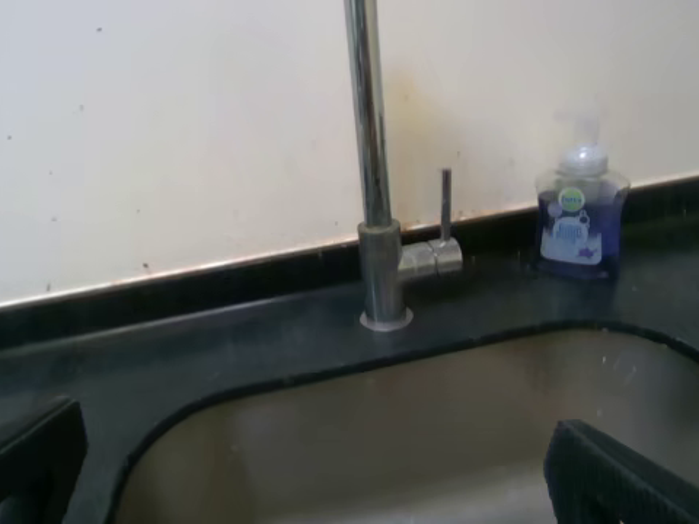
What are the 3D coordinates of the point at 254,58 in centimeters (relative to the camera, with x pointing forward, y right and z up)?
(43.6, -8.9, 18.8)

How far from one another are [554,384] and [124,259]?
1.401ft

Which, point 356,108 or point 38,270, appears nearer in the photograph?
point 356,108

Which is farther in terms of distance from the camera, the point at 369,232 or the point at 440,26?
the point at 440,26

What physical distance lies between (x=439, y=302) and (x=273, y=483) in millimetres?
226

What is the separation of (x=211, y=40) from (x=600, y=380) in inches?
18.05

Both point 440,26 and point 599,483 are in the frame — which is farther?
point 440,26

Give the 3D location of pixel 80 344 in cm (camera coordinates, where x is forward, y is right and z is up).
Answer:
(46.1, -27.2, -8.3)

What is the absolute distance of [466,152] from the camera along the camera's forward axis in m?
0.521

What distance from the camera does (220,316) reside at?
0.487 m

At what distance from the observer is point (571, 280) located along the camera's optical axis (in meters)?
0.488

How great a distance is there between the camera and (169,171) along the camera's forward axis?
0.451 meters

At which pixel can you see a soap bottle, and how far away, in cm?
(578, 211), 47.6 cm

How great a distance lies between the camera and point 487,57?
492 millimetres

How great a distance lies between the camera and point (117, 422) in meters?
0.355

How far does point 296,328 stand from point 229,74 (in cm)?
24.5

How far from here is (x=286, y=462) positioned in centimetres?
40.1

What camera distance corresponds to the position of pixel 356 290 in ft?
1.666

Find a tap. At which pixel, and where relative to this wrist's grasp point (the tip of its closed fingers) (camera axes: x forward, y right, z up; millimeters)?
[366, 157], offset (301, 20, 122)
